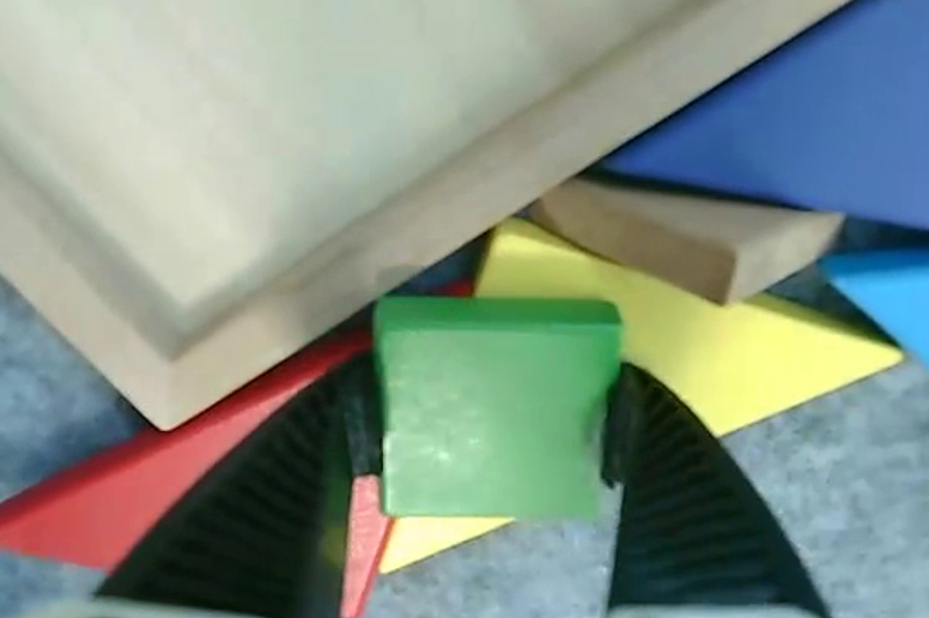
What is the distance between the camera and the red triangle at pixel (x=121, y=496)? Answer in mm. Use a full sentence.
Along the camera's viewing axis, the red triangle at pixel (x=121, y=496) is 128 mm out.
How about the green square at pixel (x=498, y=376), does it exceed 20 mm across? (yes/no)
yes
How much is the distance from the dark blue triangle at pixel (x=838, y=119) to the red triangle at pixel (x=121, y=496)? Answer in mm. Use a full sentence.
From the dark blue triangle at pixel (x=838, y=119) to the red triangle at pixel (x=121, y=496) it is 123 mm.
